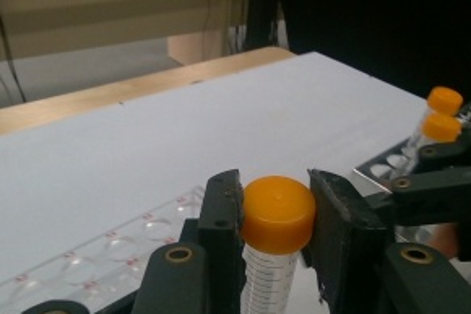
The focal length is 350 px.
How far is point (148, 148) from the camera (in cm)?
38.8
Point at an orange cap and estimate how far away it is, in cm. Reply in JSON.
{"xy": [278, 213], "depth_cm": 9.3}
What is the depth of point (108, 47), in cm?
235.8
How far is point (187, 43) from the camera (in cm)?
203.0
